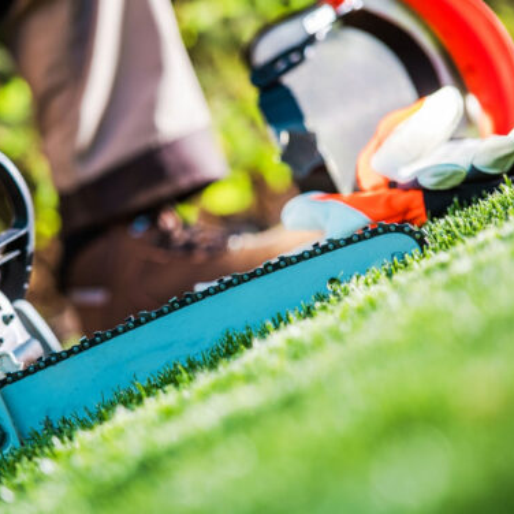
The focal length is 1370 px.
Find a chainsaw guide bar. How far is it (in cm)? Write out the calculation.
Position in the image: (194, 323)
Edges: (10, 405), (412, 228)
Size in the image = sqrt((412 - 10)^2 + (405 - 228)^2) = 439 px
Actual size ≈ 33.8 cm
Depth = focal length * actual size / size in the image = 1370 * 33.8 / 439 = 105.5 cm
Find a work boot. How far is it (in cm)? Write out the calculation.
Position in the image: (161, 263)
Edges: (66, 287), (320, 233)
Size in the image = sqrt((320 - 66)^2 + (287 - 233)^2) = 260 px
Actual size ≈ 30.8 cm
Depth = focal length * actual size / size in the image = 1370 * 30.8 / 260 = 162.3 cm
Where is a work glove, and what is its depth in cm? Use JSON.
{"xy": [423, 168], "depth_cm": 115.6}
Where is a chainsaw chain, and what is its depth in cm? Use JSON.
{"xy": [211, 290], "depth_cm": 105.2}
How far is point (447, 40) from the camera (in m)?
1.299
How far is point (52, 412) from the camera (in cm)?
106.3
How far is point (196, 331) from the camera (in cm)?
105.5
